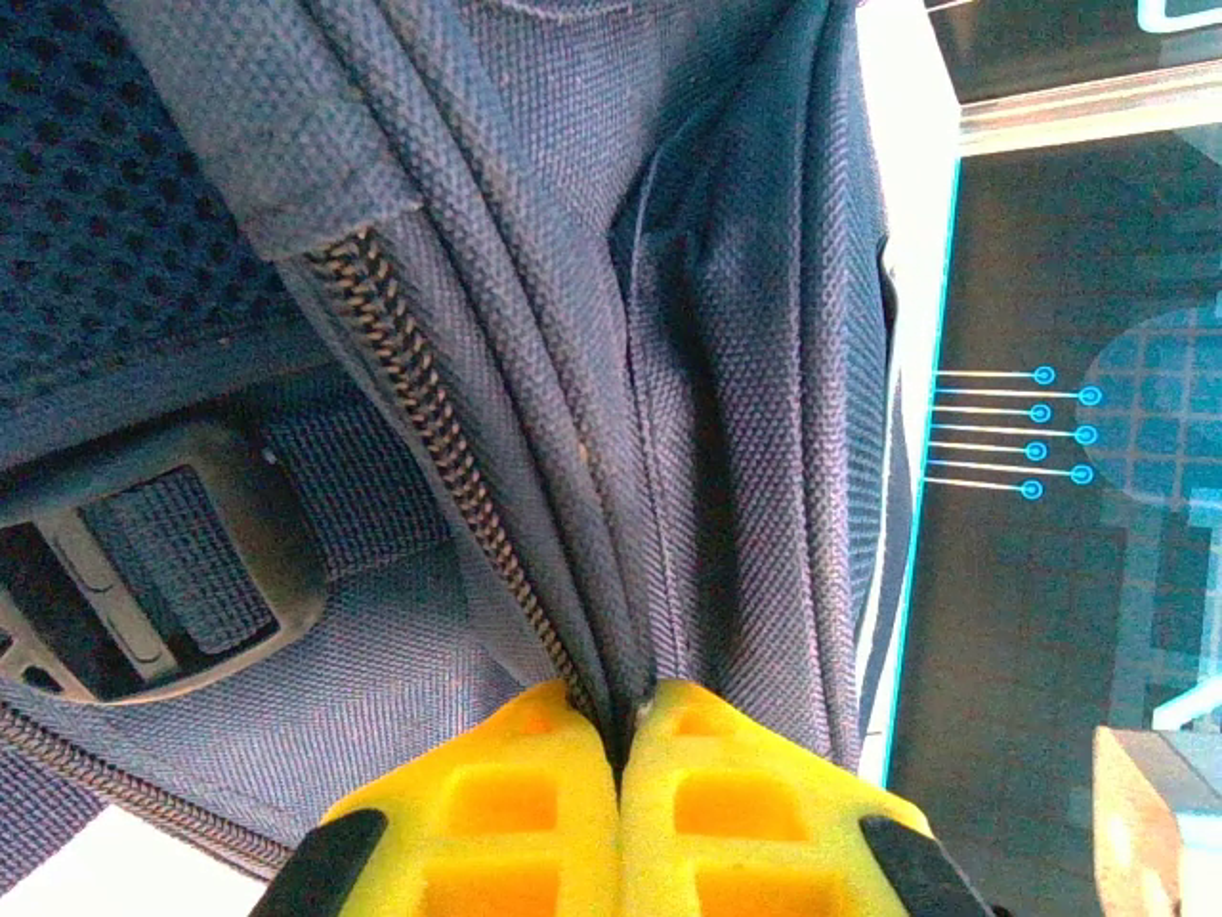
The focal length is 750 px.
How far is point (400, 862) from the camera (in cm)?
5.6
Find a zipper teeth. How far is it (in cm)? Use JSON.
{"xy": [354, 268], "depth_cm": 7.0}
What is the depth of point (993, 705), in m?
0.698
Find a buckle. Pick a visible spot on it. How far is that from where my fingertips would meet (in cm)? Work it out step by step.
Where the fingertips would meet: pixel (621, 730), depth ~ 9.3 cm
Buckle: pixel (79, 639), depth ~ 10.5 cm
Ahead = object depth - fingertip depth = 10.5 - 9.3 = 1.2 cm
Right of the fingertips ~ -7.8 cm
Down from the fingertips ~ -0.8 cm
Distance = sqrt(ahead**2 + right**2 + down**2) = sqrt(1.2**2 + (-7.8)**2 + (-0.8)**2) = 7.9 cm
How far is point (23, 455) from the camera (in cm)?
9.8
